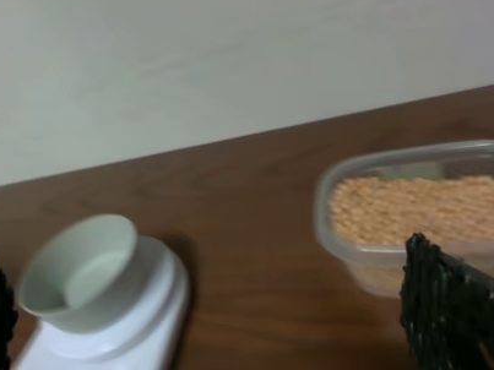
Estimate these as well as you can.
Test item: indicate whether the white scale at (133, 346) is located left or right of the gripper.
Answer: Left
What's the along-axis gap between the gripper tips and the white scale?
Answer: 16.2 cm
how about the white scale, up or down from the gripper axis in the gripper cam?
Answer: Down
